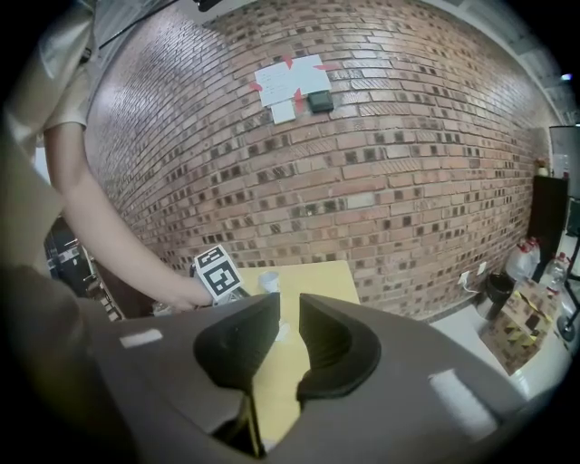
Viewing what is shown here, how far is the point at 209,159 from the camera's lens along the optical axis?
1.907 feet

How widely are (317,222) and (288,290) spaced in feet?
0.993

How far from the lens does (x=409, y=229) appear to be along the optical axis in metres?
0.513

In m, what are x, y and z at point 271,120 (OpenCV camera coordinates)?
(-0.078, -0.442, 0.485)

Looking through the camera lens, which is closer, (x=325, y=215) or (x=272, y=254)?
(x=325, y=215)

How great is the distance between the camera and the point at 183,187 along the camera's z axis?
657 mm

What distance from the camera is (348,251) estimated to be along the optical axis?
59.8 centimetres

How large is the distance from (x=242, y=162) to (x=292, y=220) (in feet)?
1.126

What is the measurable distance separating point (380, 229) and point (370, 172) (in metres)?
0.249

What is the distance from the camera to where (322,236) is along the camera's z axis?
0.599 m

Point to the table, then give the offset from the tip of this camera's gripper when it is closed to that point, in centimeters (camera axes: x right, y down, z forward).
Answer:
[312, 271], offset (10.3, 14.4, 47.2)

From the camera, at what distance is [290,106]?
450 millimetres

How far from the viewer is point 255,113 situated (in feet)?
1.592

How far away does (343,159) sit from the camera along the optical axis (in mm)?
487

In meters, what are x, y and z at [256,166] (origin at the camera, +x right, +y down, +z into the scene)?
(-0.147, -0.260, 0.557)

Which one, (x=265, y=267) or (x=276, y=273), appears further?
(x=265, y=267)

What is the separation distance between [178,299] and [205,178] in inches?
24.04

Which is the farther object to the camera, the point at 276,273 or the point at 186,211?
the point at 186,211
